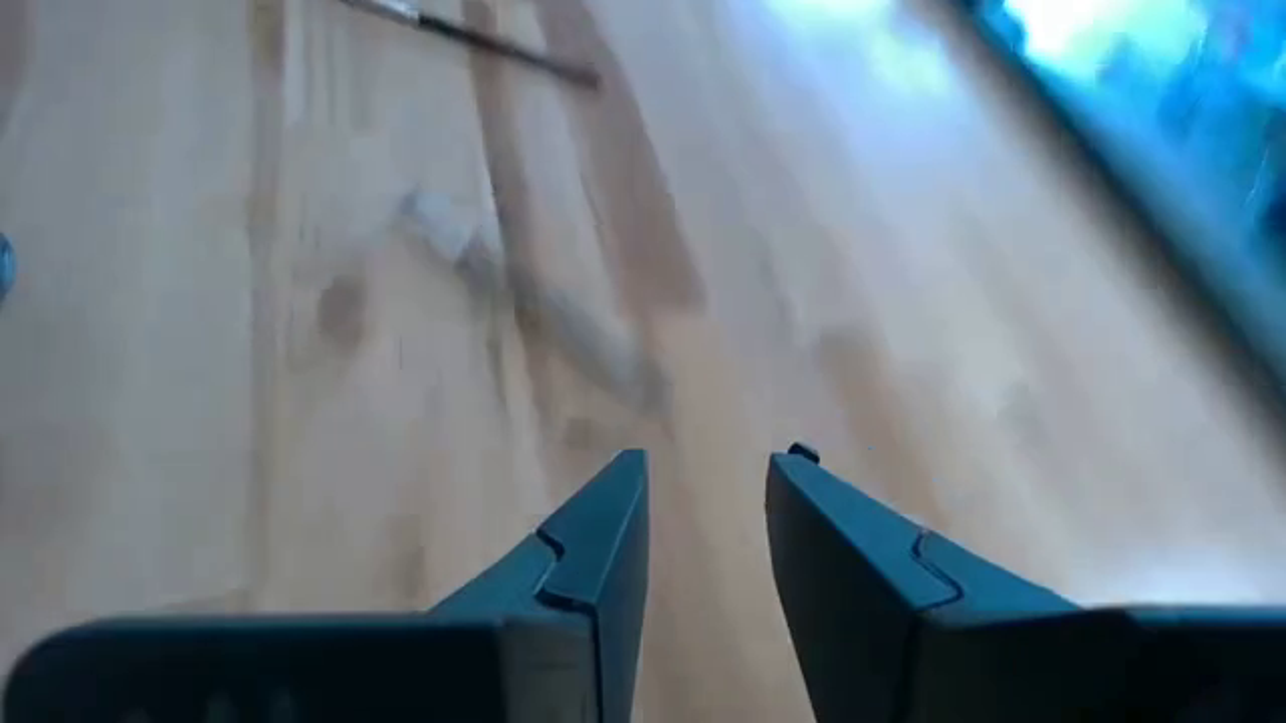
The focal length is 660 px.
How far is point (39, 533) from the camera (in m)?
0.186
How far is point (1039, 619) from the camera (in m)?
0.043
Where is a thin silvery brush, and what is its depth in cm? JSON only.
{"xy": [609, 360], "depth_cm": 26.7}
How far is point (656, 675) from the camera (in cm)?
20.7
